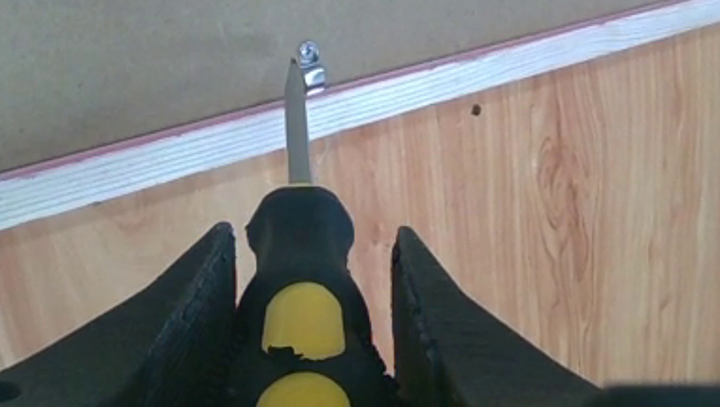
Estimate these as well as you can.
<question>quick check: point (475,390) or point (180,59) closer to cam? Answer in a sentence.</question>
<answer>Point (475,390) is nearer.</answer>
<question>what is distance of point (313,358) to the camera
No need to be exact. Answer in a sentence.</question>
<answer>I'd say 4 in.</answer>
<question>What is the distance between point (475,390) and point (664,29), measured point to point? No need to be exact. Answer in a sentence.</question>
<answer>I'd say 14 in.</answer>
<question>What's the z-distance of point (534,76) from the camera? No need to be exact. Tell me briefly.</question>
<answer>Approximately 14 in.</answer>
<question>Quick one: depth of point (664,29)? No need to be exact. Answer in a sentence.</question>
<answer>That's 15 in.</answer>
